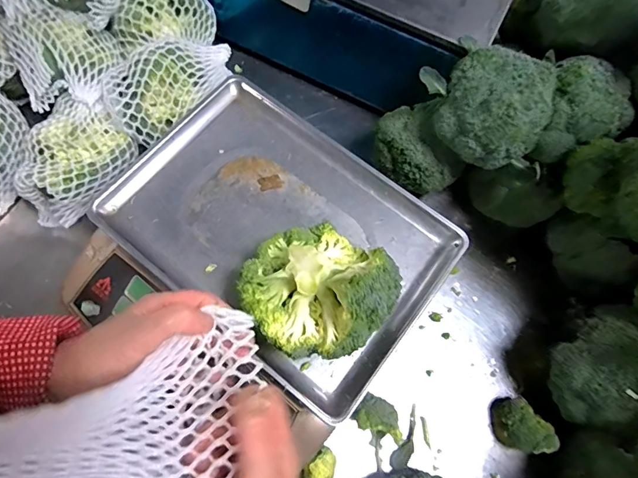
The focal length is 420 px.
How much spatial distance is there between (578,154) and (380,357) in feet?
1.026

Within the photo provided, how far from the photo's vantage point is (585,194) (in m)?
0.479

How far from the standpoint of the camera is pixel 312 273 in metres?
0.351

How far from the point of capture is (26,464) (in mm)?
215

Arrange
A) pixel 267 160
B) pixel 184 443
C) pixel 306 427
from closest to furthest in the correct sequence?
pixel 184 443
pixel 306 427
pixel 267 160

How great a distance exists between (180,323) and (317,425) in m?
0.215

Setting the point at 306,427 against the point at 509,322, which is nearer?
the point at 306,427

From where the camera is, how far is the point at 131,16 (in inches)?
20.54

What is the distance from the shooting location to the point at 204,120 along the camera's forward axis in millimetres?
475

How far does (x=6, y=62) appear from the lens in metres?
0.481

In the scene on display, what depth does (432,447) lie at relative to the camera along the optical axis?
19.78 inches

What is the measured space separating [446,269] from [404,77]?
28.7 cm

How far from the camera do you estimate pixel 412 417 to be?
1.656ft

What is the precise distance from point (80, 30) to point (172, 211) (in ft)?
0.890

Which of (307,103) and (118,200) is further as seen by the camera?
(307,103)

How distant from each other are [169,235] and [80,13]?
0.318 m

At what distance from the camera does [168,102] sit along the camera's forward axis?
49.7 cm

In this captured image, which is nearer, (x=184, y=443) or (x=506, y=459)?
(x=184, y=443)

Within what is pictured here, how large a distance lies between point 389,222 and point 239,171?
0.179 meters

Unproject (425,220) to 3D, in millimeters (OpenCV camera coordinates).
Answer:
(115, -21, 472)

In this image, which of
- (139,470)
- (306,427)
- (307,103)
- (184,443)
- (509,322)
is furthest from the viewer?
(307,103)

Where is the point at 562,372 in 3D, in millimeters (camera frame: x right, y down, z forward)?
(258, 142, 471)

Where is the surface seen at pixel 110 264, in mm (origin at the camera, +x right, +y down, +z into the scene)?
(-236, 29, 453)
